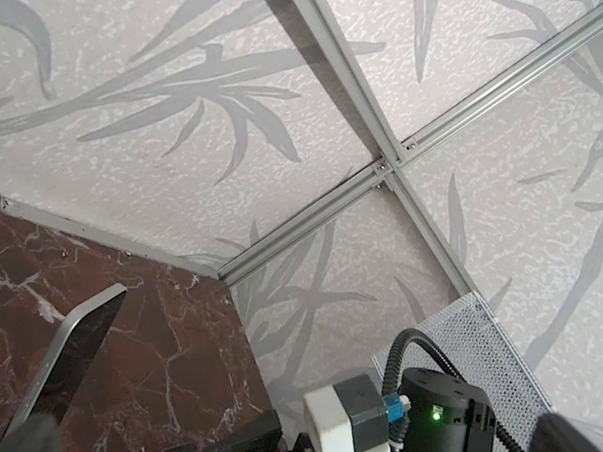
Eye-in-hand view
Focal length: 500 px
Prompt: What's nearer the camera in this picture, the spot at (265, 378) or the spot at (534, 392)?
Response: the spot at (534, 392)

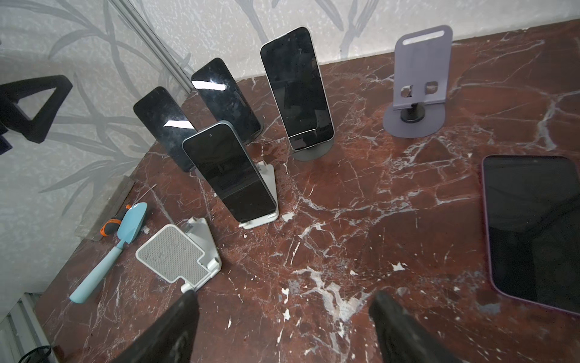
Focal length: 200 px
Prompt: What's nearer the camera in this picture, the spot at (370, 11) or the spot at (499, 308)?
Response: the spot at (499, 308)

